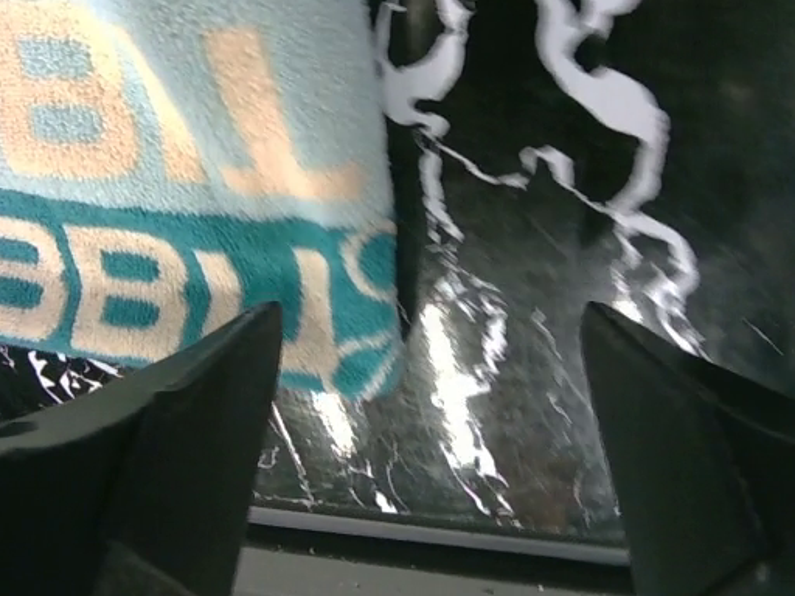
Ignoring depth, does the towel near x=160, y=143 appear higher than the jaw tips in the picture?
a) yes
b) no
a) yes
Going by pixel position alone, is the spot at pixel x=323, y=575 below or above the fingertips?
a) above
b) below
b) below
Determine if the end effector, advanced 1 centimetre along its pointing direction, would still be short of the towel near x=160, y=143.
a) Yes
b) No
a) Yes
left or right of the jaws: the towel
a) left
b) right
a) left
